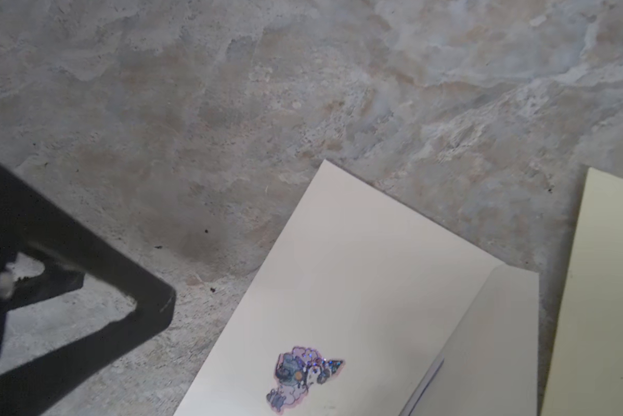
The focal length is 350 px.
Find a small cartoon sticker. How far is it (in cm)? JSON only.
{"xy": [303, 379], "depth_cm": 17.6}
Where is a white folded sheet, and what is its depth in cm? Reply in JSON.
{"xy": [342, 276], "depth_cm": 18.7}
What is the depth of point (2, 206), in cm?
7.6
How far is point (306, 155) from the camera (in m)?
0.204
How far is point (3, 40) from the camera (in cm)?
23.5
